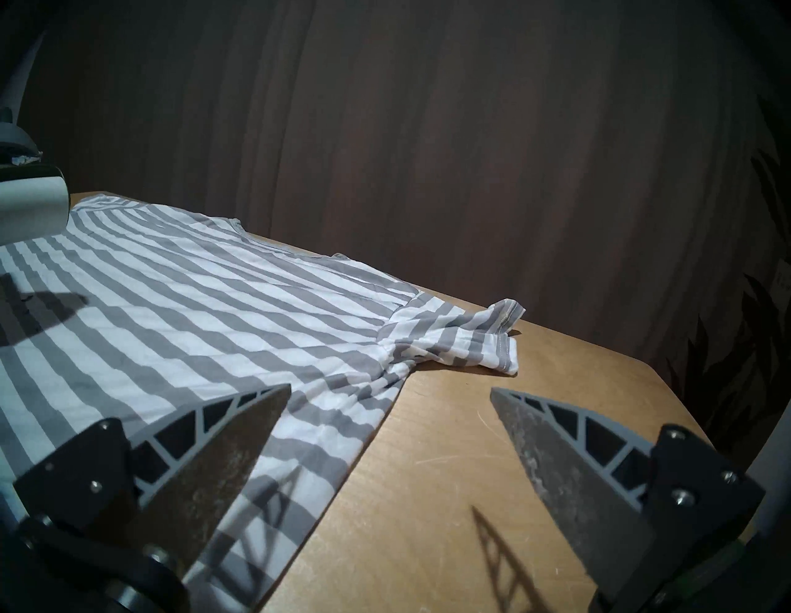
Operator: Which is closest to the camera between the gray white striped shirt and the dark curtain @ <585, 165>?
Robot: the gray white striped shirt
